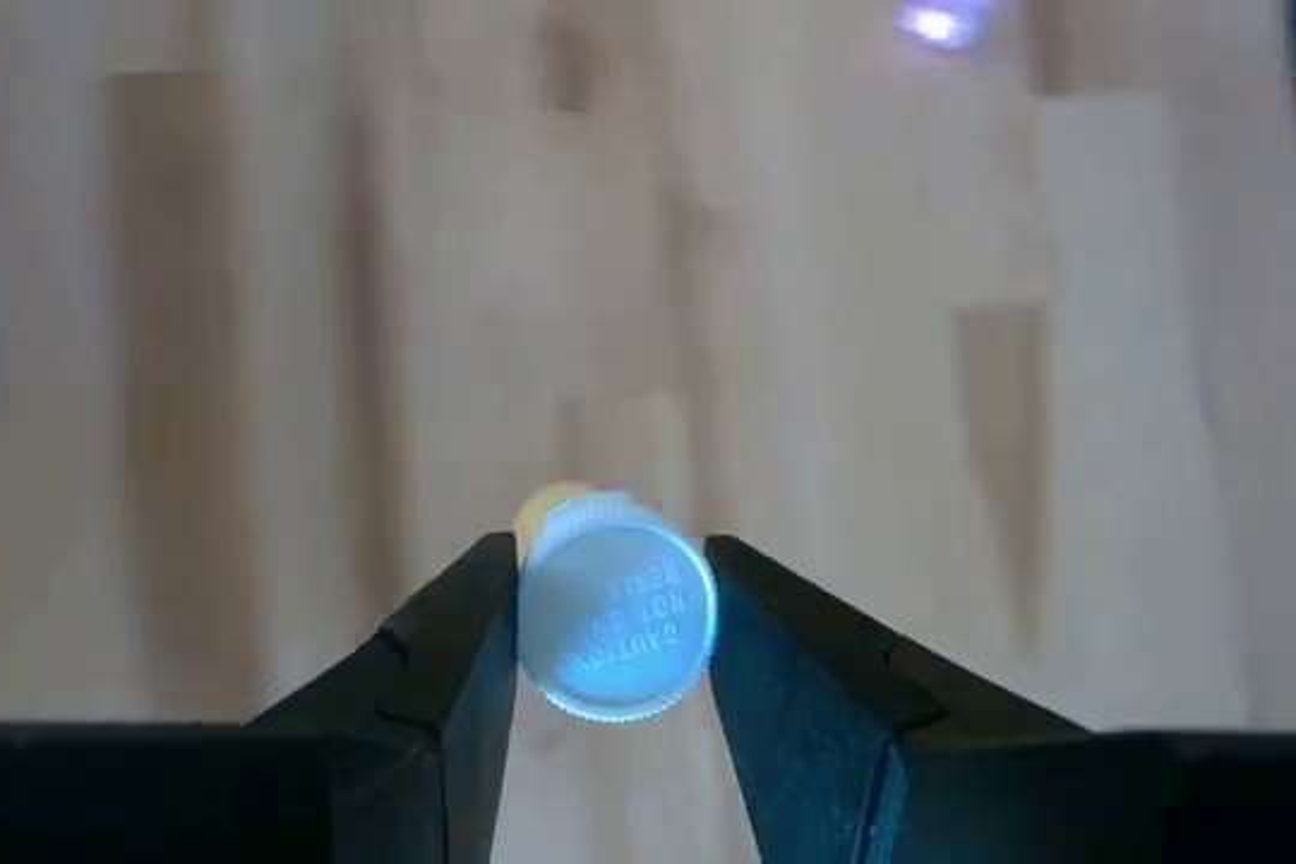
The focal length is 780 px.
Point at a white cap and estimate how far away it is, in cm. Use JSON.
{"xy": [620, 589], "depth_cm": 9.7}
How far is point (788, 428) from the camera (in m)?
0.248
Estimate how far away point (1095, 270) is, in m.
0.256
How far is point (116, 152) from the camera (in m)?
0.244
